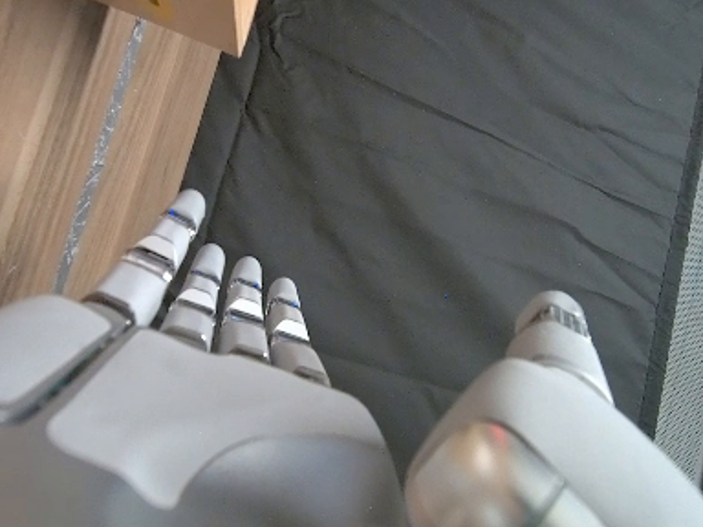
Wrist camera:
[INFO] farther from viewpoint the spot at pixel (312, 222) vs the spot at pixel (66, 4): The spot at pixel (312, 222).
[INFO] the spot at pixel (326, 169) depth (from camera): 606 mm.
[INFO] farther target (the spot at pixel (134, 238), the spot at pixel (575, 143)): The spot at pixel (575, 143).
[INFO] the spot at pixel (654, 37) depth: 805 mm.
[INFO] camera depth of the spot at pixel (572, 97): 745 mm.
